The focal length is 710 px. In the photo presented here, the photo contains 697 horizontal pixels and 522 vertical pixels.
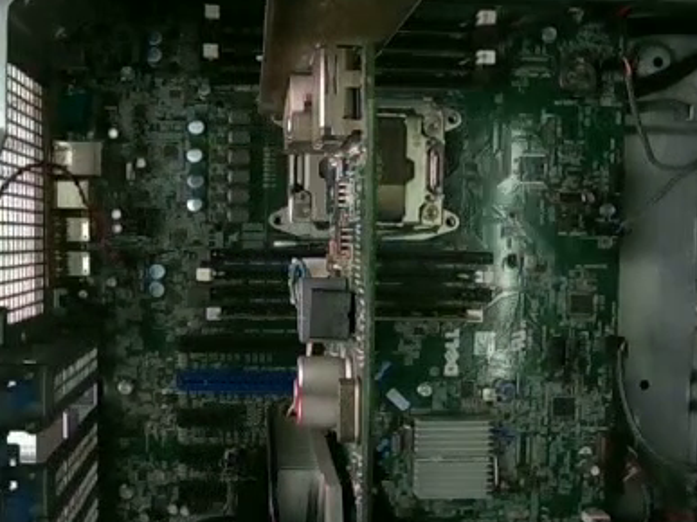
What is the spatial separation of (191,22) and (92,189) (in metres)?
0.104

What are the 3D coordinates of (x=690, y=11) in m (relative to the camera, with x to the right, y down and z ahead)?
(0.186, -0.137, 0.412)

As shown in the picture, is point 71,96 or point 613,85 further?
point 613,85

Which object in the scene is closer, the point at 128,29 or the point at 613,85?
the point at 128,29

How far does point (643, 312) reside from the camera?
0.421m

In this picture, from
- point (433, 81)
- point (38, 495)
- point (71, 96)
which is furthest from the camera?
point (433, 81)

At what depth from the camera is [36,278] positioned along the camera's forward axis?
0.319 metres

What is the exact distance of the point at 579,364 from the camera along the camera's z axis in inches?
16.06

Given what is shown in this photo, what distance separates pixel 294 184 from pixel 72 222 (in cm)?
11.7

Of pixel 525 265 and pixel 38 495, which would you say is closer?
pixel 38 495

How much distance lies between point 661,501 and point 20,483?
34.3cm

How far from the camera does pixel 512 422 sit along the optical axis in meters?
0.404

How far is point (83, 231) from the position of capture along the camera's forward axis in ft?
1.157

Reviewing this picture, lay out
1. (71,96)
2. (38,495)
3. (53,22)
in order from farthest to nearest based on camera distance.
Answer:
1. (71,96)
2. (53,22)
3. (38,495)

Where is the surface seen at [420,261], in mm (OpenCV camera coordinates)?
(38, 1, 392)

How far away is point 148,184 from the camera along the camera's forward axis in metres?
0.373

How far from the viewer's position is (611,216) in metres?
0.406

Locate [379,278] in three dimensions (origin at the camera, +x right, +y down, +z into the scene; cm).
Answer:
(1.6, 0.9, 38.8)

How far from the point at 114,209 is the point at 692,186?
0.321 metres

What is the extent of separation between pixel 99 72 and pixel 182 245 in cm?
10.2

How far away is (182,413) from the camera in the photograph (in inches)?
14.93

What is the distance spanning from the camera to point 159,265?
0.368 metres

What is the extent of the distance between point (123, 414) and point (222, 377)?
0.194 feet
